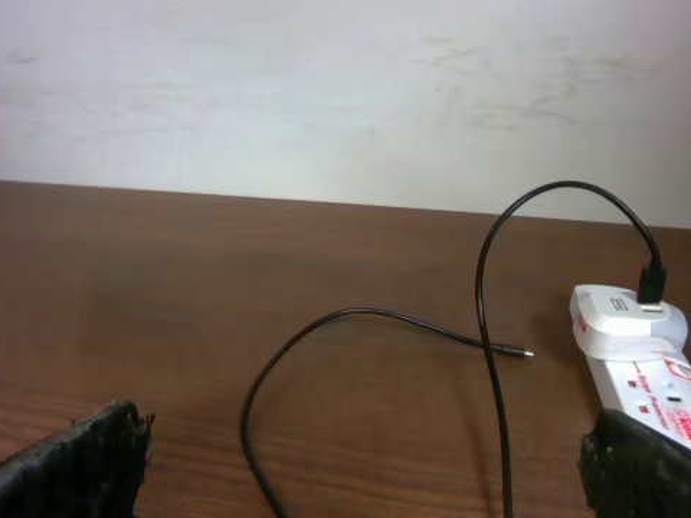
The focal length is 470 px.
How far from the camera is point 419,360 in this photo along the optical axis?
36.4 cm

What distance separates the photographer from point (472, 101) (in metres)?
0.54

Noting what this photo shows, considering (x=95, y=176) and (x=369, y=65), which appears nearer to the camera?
(x=369, y=65)

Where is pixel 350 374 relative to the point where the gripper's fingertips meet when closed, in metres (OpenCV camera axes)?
(-0.001, 0.053, 0.258)

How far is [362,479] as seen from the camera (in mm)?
275

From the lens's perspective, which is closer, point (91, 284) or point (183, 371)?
point (183, 371)

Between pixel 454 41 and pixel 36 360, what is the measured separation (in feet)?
1.66

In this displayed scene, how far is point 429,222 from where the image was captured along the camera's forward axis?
585 millimetres

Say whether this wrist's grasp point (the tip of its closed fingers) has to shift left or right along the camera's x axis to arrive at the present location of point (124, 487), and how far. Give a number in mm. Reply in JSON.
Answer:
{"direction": "left", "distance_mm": 47}

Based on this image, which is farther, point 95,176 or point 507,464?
point 95,176

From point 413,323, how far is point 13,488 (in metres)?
0.35

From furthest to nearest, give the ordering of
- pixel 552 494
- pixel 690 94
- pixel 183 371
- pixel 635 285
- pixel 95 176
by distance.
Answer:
pixel 95 176 → pixel 690 94 → pixel 635 285 → pixel 183 371 → pixel 552 494

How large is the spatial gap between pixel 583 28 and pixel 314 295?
15.90 inches

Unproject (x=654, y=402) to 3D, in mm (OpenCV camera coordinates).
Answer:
(197, 92, 286)

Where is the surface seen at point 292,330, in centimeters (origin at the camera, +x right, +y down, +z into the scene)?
(-4.4, 6.0, 40.0)

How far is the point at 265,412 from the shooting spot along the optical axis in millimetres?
322

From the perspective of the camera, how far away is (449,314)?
1.367 ft

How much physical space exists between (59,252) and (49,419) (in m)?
0.26

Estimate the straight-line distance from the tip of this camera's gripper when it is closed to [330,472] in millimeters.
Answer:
208

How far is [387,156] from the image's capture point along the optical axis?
1.948 ft

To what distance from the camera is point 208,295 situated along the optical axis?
0.45m

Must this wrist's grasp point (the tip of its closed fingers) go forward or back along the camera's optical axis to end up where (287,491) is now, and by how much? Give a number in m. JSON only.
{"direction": "forward", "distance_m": 0.175}

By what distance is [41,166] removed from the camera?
0.69 meters

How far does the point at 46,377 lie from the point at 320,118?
39.8cm

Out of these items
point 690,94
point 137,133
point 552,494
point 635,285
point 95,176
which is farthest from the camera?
point 95,176

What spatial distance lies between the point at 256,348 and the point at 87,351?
0.441ft

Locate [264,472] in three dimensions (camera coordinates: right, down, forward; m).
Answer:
(-0.048, 0.128, 0.282)
